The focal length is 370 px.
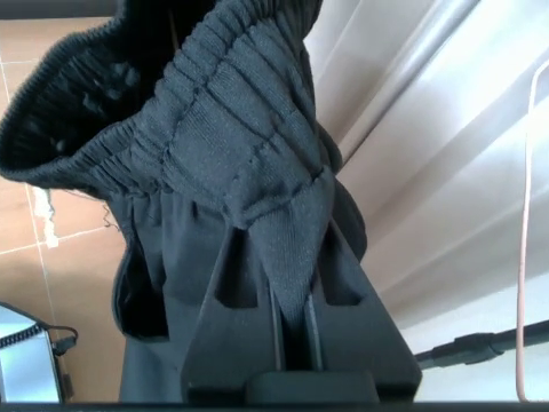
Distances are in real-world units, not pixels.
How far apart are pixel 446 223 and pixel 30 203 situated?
1.228 meters

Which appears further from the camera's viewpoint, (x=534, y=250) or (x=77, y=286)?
(x=77, y=286)

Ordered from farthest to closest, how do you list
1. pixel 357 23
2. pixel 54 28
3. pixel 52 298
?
pixel 54 28, pixel 52 298, pixel 357 23

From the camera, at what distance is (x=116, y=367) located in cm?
102.2

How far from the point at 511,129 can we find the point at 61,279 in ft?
3.956

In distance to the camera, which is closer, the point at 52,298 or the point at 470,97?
the point at 470,97

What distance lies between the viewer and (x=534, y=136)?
631 millimetres

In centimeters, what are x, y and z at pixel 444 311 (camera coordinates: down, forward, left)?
(24.7, 88.4, -39.4)

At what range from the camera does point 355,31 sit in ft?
2.725

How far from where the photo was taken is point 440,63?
72.5cm

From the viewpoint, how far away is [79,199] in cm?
121.5

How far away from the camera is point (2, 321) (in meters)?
0.784

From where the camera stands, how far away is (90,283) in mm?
1111

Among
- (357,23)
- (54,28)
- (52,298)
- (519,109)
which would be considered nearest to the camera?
(519,109)

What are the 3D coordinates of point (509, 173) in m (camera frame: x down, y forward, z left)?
(-0.058, 0.686, -0.420)

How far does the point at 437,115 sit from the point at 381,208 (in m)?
0.290

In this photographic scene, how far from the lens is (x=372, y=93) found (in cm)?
86.5

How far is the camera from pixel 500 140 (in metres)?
0.684

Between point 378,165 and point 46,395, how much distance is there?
2.992 feet

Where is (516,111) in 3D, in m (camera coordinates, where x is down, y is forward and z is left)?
(-0.160, 0.648, -0.408)

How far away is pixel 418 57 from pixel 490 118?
18.0 centimetres

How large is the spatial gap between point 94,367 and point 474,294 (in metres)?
0.997

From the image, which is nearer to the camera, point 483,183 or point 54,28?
point 483,183
